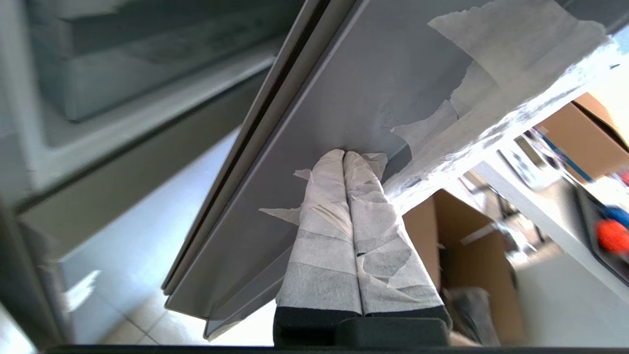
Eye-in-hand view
Please compare pixel column 224, row 94 and pixel column 614, row 277 and say which is nearer to the camera.
Answer: Pixel column 224, row 94.
Give me the direct distance from pixel column 131, row 181 to pixel column 224, row 94. Answer in centimeters. A rough figure will do.
Answer: 20 centimeters.
Compute the norm of the vector from pixel column 18, row 188 to pixel column 519, row 162. Answer in centimeters. A rough figure will do.
Answer: 89 centimeters.
Is it pixel column 18, row 188 or pixel column 519, row 162 that's closer to the camera?
Answer: Pixel column 18, row 188.
How far is pixel column 94, row 196 to pixel column 130, row 157 in centimeters? A rough figure will do.
Answer: 6 centimeters.
Range to pixel column 130, row 157 in centimeters? A rough figure will do.
Answer: 39 centimeters.
From the camera, how far is pixel column 94, row 196 in centimeters? A rough figure will do.
Answer: 38 centimeters.
